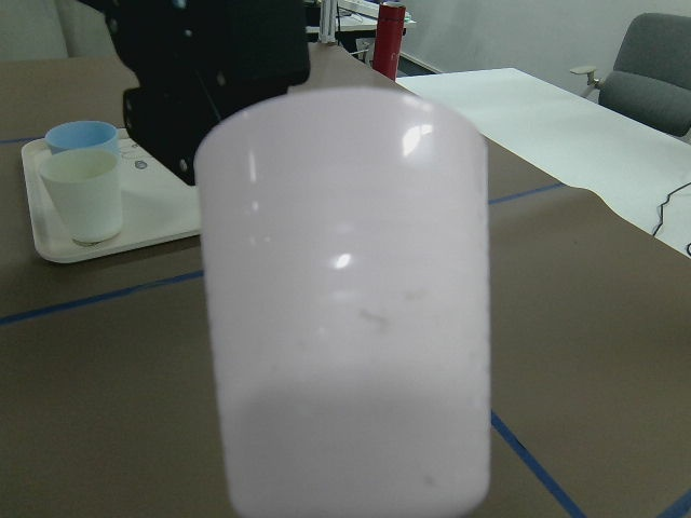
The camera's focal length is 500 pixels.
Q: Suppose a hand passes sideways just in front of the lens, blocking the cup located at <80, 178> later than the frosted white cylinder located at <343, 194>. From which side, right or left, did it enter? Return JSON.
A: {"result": "right"}
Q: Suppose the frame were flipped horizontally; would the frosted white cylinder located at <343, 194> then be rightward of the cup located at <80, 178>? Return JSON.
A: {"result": "no"}
